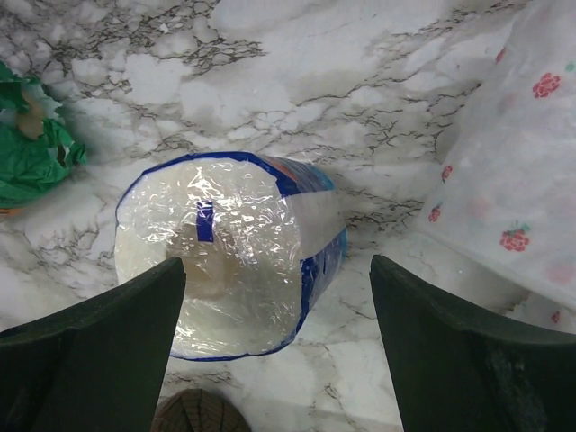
depth reading for the point at [365, 277]: 25.7cm
camera range to the point at [426, 116]: 23.4cm
3D distance between the point at [365, 277] and the point at [224, 227]: 13.5cm
shallower of the point at [41, 248] and the point at [224, 227]: the point at [224, 227]
